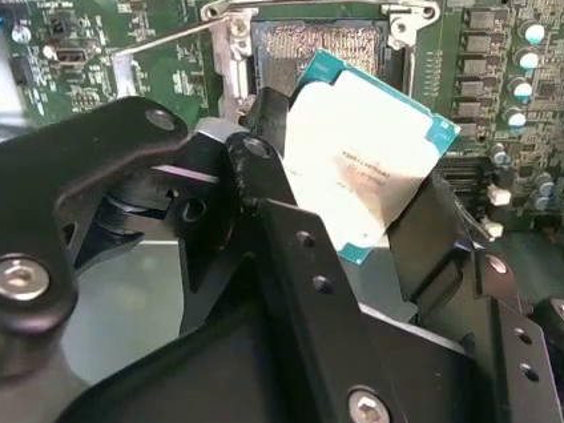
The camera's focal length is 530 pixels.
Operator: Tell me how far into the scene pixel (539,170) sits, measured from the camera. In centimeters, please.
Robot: ~26.1 cm
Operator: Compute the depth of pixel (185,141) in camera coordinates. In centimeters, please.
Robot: ~10.5 cm
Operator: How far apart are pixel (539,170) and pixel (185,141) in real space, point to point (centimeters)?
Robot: ~21.7 cm
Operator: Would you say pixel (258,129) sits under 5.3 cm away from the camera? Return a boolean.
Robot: False
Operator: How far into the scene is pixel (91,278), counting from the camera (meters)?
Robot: ~0.275 m
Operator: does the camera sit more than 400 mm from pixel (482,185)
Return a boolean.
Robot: False
